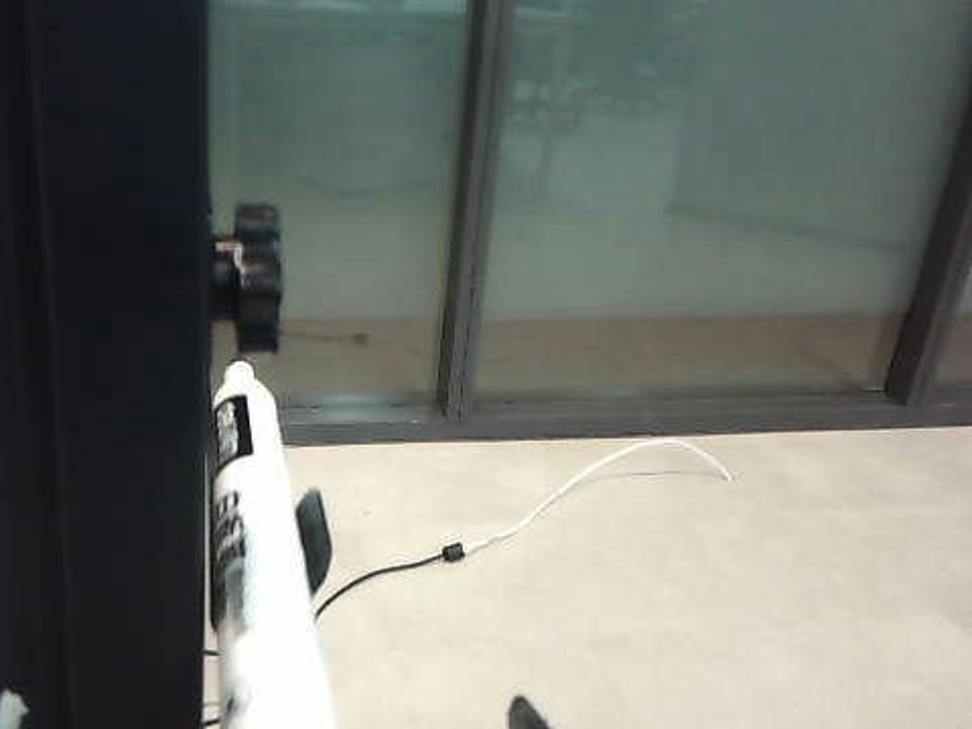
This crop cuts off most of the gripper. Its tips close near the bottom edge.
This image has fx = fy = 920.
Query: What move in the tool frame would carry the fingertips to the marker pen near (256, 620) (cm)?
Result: 0.5 left / 2.1 down / 3.1 forward
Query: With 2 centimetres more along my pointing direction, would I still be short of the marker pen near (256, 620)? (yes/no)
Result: Yes.
